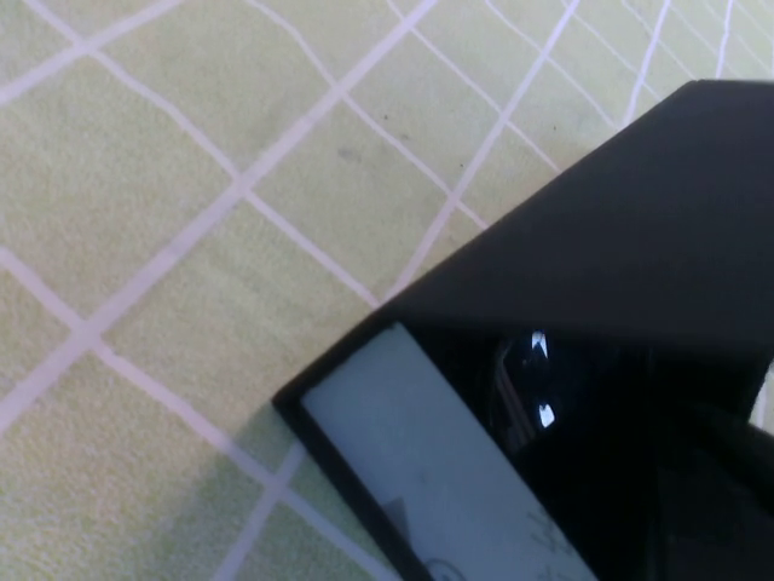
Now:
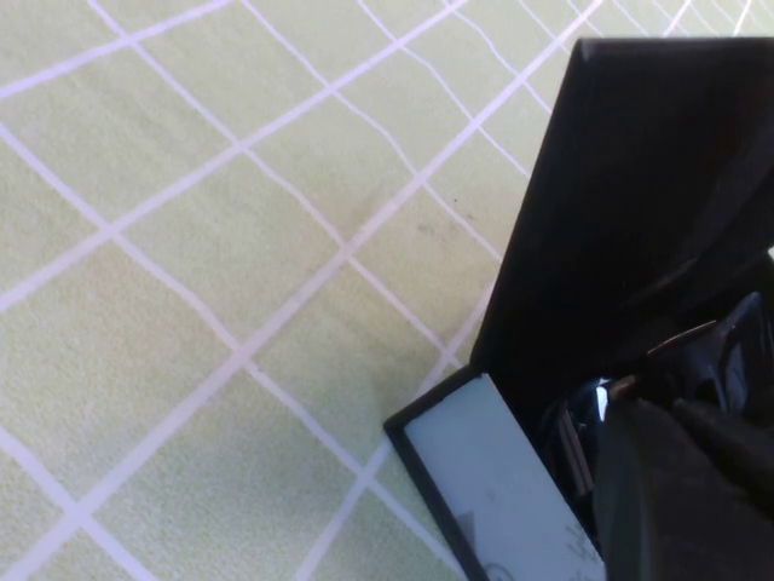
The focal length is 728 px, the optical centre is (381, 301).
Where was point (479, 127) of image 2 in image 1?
[412, 28]
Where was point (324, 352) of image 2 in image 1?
[213, 322]
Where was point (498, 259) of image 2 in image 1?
[444, 189]
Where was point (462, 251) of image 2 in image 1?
[397, 180]
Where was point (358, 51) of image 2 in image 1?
out of view
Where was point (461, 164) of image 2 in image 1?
[392, 72]
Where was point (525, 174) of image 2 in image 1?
[471, 85]
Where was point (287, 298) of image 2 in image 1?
[155, 250]
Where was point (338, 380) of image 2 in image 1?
[233, 358]
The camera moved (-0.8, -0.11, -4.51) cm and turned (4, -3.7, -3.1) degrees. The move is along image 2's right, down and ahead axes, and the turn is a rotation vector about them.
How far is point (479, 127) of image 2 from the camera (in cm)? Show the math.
Match in image 1: (412, 28)
Lens distortion: small
Without the rotation = (412, 28) rotated by (-4, 3.7, 3.1) degrees = (471, 87)
Disparity in y = 87 - 127 = -40 px
Pixels from centre = 87 - 301 = -214 px
Depth = (focal length * move down - pixels from centre * move ahead) / disparity = (728 * (-0.11) - (-214) * (-4.51)) / (-40) = (-80.08 - 965.14) / (-40) = -1045.22 / (-40) = 26.1 cm
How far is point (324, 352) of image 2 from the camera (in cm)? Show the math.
Match in image 1: (213, 322)
Lens distortion: small
Without the rotation = (213, 322) rotated by (-4, 3.7, 3.1) degrees = (259, 365)
Disparity in x = 259 - 324 = -65 px
Pixels from centre = 259 - 381 = -122 px
Depth = (focal length * move right - pixels from centre * move ahead) / disparity = (728 * (-0.8) - (-122) * (-4.51)) / (-65) = (-582.4 - 550.22) / (-65) = -1132.62 / (-65) = 17.4 cm
